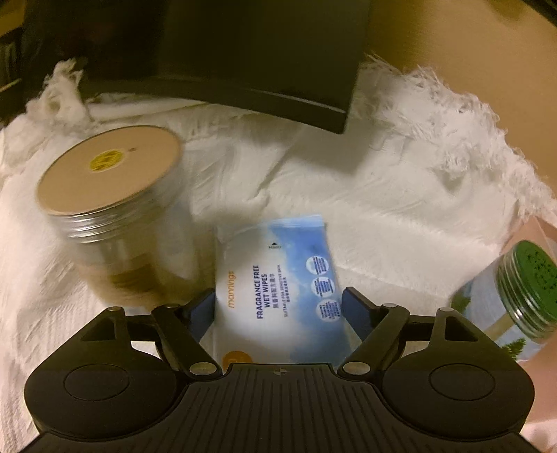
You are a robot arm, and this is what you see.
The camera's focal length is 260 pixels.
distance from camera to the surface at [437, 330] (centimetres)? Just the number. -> 7.2
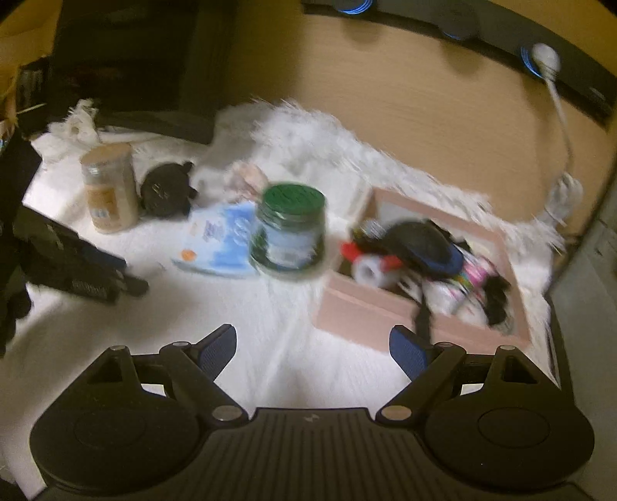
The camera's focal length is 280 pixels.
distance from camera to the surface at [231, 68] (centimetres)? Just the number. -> 41.4
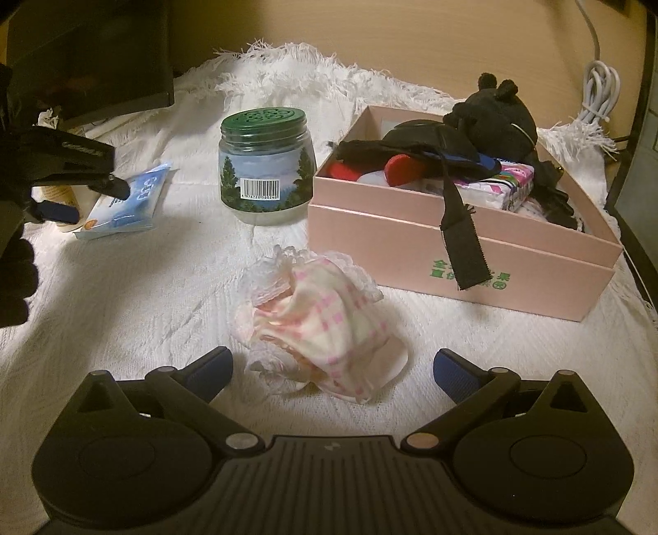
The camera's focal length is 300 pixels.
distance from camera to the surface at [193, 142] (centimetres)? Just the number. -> 34.7
